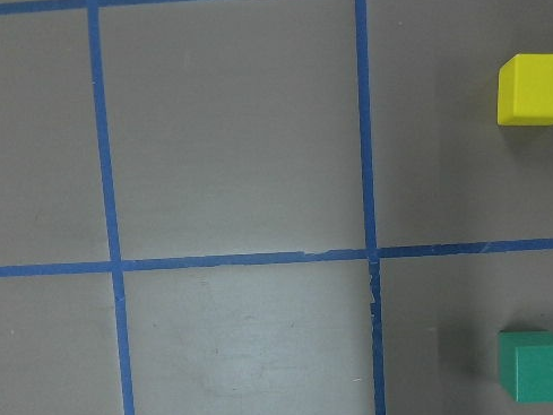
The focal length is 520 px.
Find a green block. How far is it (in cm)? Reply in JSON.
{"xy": [535, 360], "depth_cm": 43.7}
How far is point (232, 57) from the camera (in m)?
0.468
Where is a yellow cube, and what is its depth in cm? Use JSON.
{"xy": [538, 83], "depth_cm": 41.9}
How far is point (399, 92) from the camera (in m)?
0.468
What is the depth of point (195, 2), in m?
0.465
